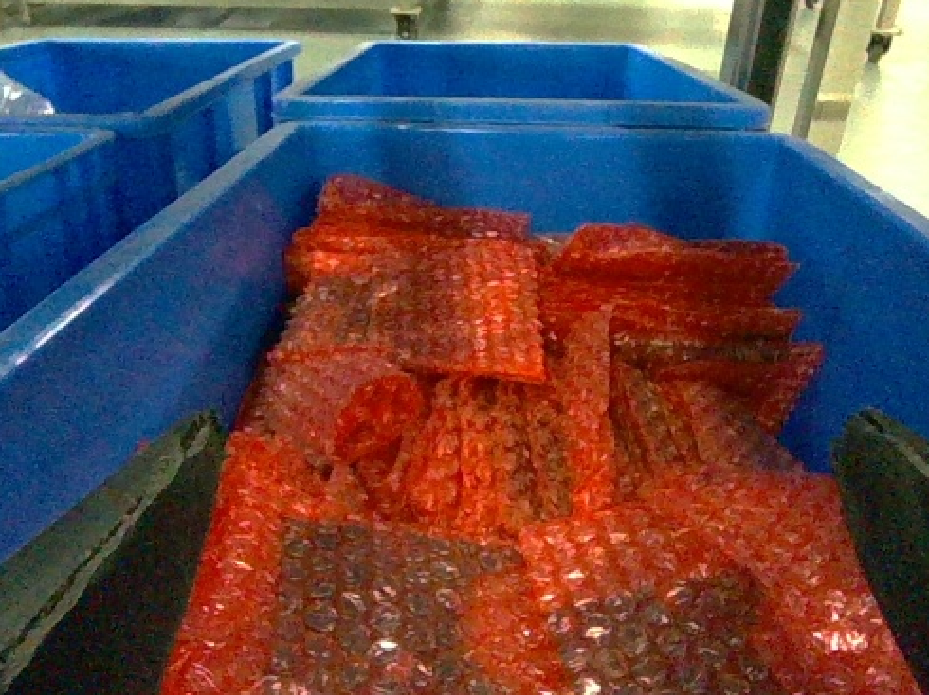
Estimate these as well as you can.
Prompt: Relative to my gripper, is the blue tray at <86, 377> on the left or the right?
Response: Left, that's it.

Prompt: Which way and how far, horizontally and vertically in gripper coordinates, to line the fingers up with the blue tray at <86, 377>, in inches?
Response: You'd move 5.3 in to the left and 3.5 in down.

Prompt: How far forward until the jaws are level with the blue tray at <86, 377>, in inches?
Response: Approximately 4.8 in.

